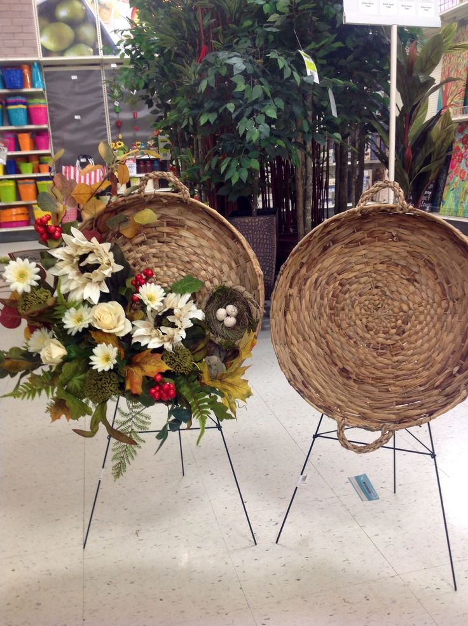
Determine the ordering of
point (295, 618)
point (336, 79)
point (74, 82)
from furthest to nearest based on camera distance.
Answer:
point (74, 82)
point (336, 79)
point (295, 618)

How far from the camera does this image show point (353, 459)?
1.94 metres

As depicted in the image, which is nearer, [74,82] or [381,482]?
[381,482]

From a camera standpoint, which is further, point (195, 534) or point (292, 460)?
point (292, 460)

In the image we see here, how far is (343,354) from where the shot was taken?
1468mm

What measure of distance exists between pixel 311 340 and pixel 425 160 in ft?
6.78

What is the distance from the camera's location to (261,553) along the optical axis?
4.89 ft

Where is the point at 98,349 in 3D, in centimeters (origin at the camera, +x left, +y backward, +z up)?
(29, -125, -8)

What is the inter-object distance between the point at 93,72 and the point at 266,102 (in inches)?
202

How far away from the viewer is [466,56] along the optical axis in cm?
357

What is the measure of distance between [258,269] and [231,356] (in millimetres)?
231

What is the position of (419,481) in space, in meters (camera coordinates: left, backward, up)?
(-0.58, -1.80, -0.52)

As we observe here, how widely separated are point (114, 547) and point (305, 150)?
85.2 inches

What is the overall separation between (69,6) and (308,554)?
7.02m

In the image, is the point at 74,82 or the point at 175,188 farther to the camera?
the point at 74,82

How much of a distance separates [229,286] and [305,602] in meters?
0.76

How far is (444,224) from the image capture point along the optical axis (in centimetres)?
131

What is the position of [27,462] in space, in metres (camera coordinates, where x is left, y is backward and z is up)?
(0.73, -2.04, -0.53)

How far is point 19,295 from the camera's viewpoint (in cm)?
129

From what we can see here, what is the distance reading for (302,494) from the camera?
1747mm

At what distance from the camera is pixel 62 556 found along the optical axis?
152 centimetres

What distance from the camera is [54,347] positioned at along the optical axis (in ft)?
4.13

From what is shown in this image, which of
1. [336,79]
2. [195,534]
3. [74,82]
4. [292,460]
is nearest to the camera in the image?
[195,534]
